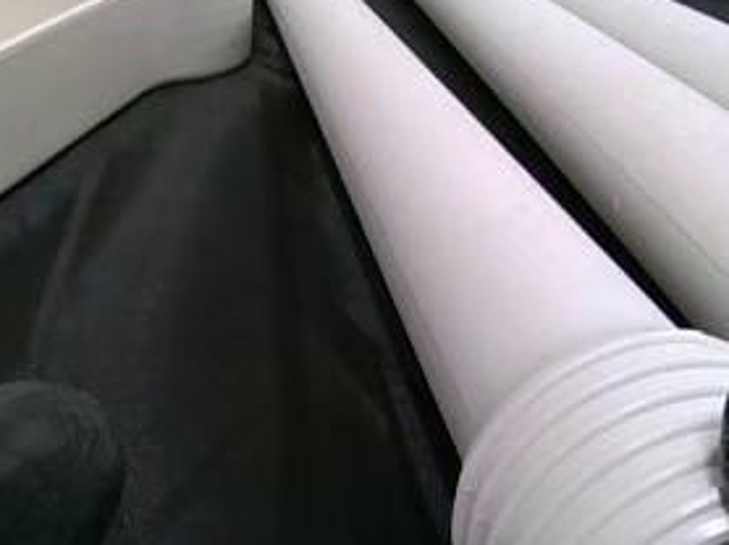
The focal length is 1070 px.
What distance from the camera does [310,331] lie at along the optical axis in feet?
0.646

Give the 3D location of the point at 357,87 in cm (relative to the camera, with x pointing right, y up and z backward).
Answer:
(-0.2, 4.0, -23.0)

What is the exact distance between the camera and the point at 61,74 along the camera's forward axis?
0.850ft

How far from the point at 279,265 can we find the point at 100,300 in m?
0.037

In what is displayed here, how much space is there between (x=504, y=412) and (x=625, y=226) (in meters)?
0.084

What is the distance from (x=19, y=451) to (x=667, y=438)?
5.8 centimetres

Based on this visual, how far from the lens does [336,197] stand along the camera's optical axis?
9.87 inches

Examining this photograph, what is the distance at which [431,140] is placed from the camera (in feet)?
0.637

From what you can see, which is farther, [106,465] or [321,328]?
[321,328]

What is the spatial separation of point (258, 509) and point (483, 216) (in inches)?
2.17

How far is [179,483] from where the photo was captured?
0.156 metres

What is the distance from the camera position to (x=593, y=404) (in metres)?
0.107

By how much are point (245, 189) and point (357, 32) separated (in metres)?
0.049

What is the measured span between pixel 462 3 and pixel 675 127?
0.409 feet

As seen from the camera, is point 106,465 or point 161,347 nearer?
point 106,465

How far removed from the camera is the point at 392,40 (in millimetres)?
258

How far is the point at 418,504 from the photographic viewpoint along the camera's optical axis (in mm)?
153

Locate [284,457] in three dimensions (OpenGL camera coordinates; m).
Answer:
(-0.012, -0.028, -0.162)

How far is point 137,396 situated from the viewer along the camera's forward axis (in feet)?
0.581

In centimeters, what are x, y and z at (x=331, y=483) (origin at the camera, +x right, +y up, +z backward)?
(-0.5, -3.1, -15.7)
